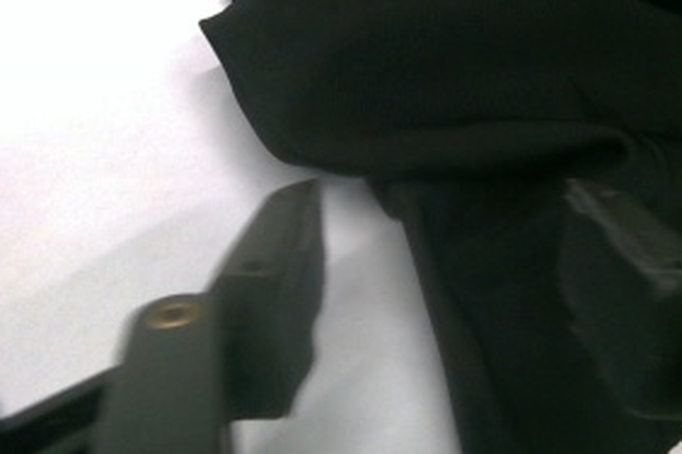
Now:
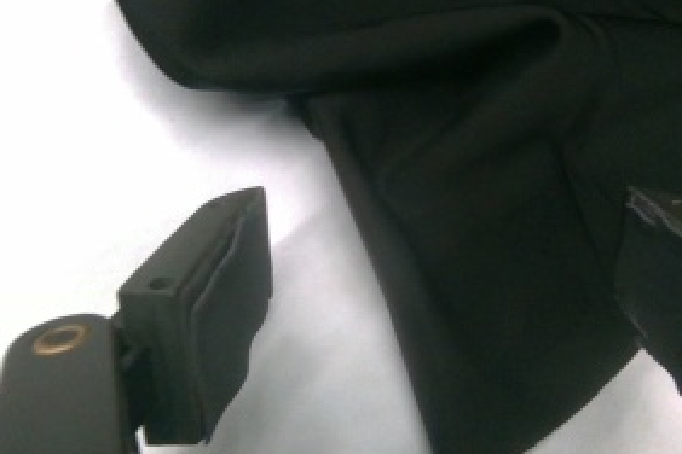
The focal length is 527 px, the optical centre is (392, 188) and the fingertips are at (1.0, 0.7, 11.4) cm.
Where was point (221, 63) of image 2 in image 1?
[319, 145]
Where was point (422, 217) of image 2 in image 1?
[484, 304]
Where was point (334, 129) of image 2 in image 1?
[414, 214]
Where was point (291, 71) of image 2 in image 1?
[382, 158]
